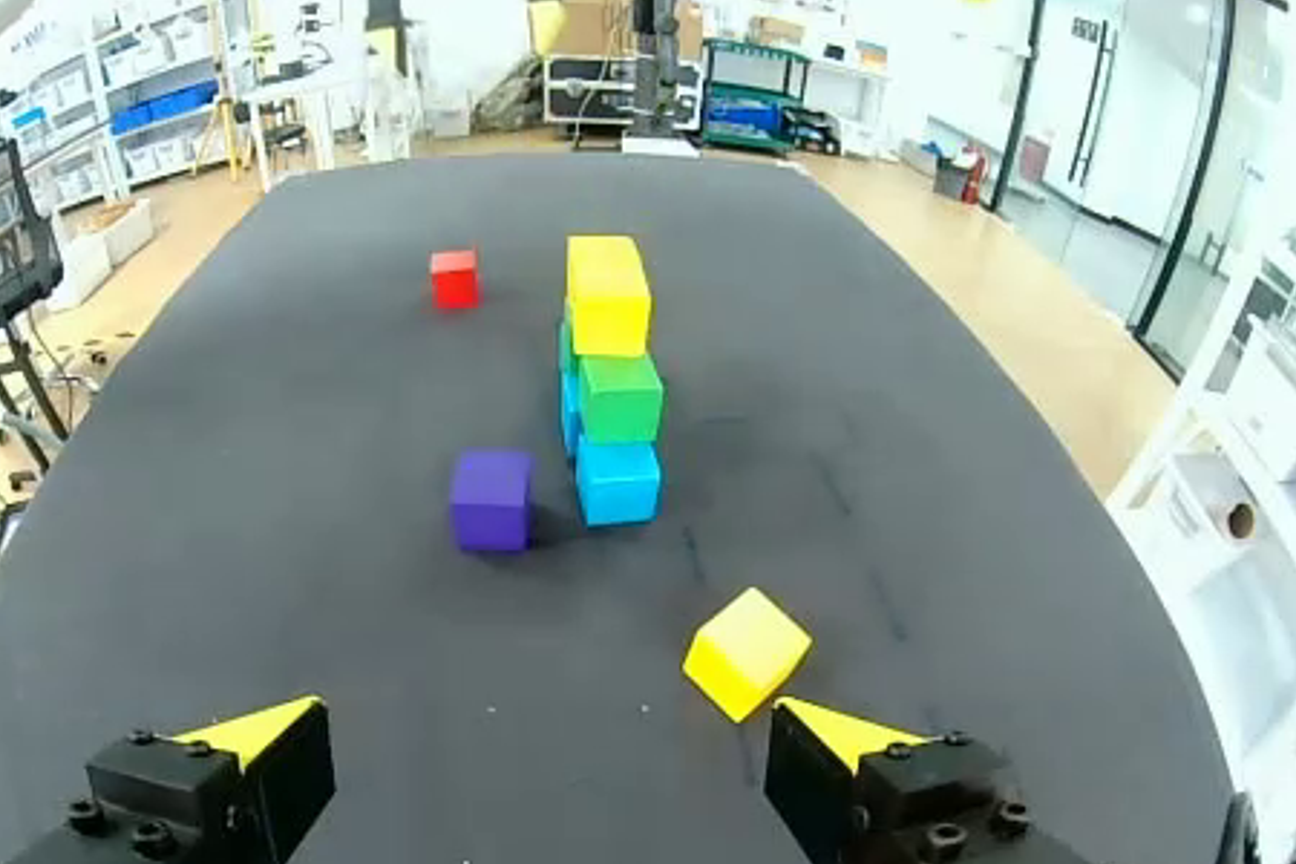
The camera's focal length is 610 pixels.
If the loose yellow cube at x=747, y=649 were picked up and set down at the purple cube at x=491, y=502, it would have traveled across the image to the left.
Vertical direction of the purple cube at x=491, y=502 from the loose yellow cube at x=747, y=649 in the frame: up
